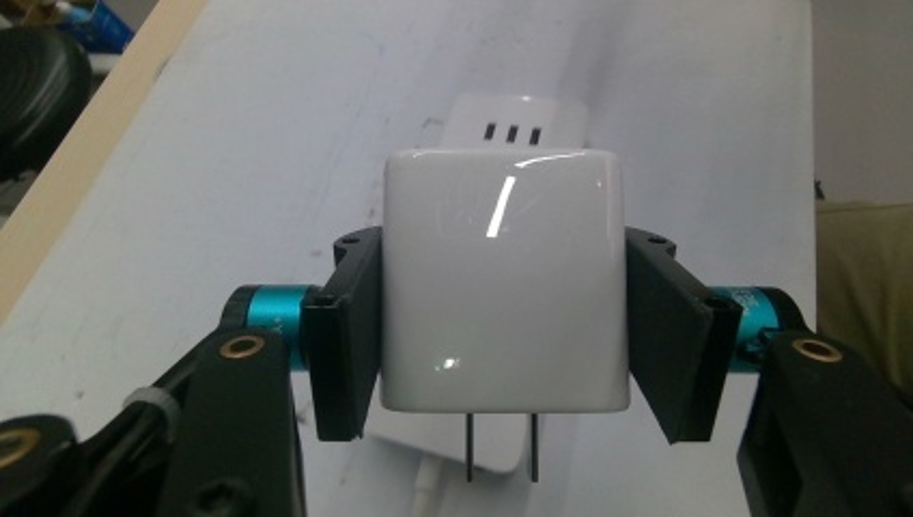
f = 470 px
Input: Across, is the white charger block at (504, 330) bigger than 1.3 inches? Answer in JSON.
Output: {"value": true}
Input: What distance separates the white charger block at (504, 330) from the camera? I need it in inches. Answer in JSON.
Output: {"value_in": 3.7}
